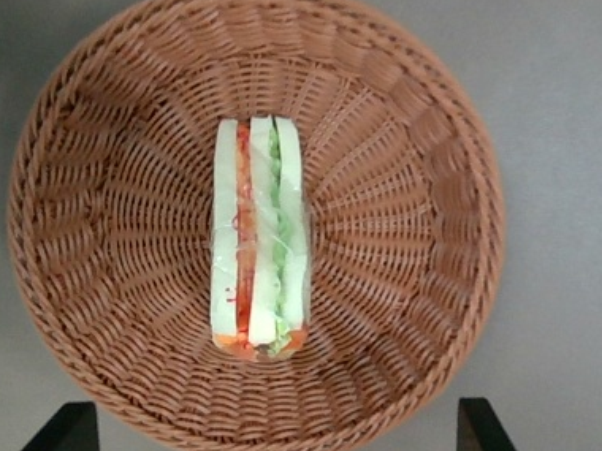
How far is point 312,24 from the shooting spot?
344 mm

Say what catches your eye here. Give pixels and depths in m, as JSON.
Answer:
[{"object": "sandwich", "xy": [257, 238], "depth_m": 0.322}, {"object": "basket", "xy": [83, 291], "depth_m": 0.406}]

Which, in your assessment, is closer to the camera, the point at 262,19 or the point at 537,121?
the point at 262,19

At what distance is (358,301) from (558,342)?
14.5 centimetres

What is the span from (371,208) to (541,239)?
0.119 metres

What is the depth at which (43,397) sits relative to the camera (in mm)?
463

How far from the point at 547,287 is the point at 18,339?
14.66 inches

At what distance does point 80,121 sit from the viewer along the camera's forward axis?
372 millimetres

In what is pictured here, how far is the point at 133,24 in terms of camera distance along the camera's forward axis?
34.2 centimetres

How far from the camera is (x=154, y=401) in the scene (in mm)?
404

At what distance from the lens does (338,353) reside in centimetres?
41.9

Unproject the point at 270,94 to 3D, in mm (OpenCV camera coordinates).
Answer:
(-19, -82, 385)

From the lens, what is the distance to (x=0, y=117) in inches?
16.43

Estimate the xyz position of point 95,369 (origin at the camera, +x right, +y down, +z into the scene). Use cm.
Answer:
(-12.6, 8.9, 39.6)

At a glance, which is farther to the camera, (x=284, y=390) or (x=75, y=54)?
(x=284, y=390)

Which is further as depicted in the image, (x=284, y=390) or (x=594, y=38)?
(x=284, y=390)

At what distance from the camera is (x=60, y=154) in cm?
37.5

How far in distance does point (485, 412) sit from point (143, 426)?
30.5 cm
